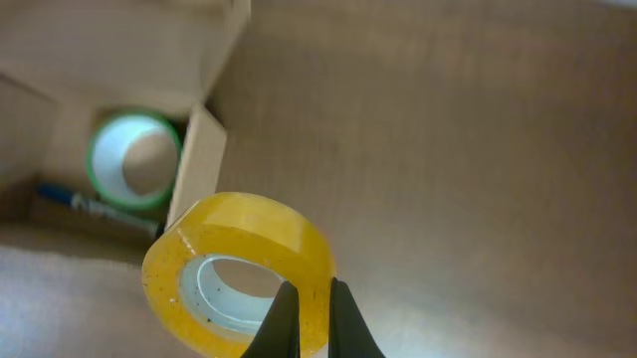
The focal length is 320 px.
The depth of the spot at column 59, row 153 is 0.348m.
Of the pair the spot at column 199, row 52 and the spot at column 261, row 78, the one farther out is the spot at column 261, row 78.
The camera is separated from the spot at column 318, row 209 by 0.360m.
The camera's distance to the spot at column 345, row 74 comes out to 0.379m.
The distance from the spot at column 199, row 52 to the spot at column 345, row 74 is 0.167m.
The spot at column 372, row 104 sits 0.377m from the camera.
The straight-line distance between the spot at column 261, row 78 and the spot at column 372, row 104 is 0.133m.
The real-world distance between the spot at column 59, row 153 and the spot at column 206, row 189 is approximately 0.172m.
